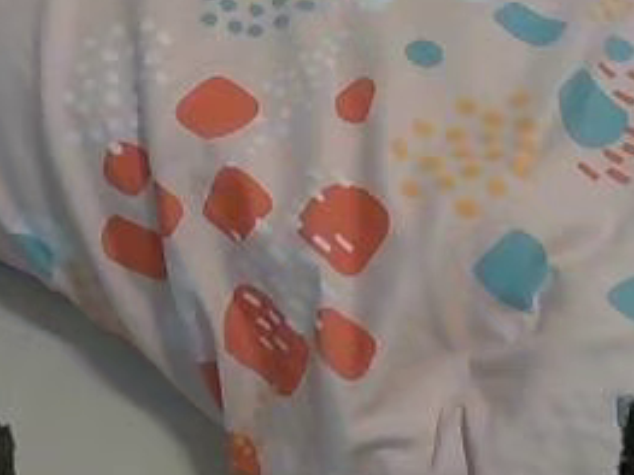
**Distance of the spot at column 30, row 109 from the lens? Answer in a sentence.**
Measured from the camera, the spot at column 30, row 109 is 44.6 cm away.

**For this image, determine the depth of the spot at column 304, row 468. Answer in a sentence.**
The distance between the lens and the spot at column 304, row 468 is 36.4 cm.

**How far does the camera sit from the spot at column 256, row 59? Answer in a sentence.**
The camera sees the spot at column 256, row 59 at a depth of 41.8 cm.

**From the camera's point of view, how much farther is the spot at column 116, row 148 than the spot at column 442, row 273? Answer in a sentence.**
Relative to the spot at column 442, row 273, the spot at column 116, row 148 is further back by 6.4 cm.

